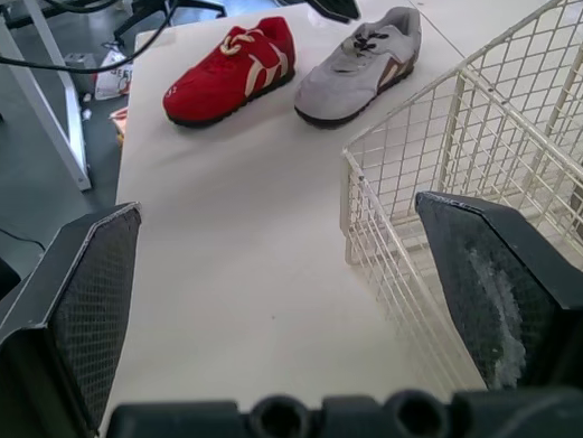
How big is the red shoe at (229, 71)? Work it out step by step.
True span: about 15.7 cm
Edges: (166, 108), (291, 37)
Span in the image = sqrt((291 - 166)^2 + (108 - 37)^2) = 144 px
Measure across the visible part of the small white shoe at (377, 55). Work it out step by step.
True span: about 16.5 cm
Edges: (301, 116), (420, 21)
Span in the image = sqrt((420 - 301)^2 + (116 - 21)^2) = 152 px
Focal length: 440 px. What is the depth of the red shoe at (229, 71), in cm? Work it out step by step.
Distance = focal length * true span / span in the image = 440 * 15.7 / 144 = 48.0 cm
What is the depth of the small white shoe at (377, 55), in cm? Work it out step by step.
Distance = focal length * true span / span in the image = 440 * 16.5 / 152 = 47.8 cm
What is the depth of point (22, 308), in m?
0.062
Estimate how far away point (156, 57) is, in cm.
58.8
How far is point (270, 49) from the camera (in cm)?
45.8
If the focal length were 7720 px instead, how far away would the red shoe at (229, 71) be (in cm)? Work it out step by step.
Distance = focal length * true span / span in the image = 7720 * 15.7 / 144 = 841.7 cm
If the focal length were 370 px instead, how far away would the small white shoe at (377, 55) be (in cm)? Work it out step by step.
Distance = focal length * true span / span in the image = 370 * 16.5 / 152 = 40.2 cm
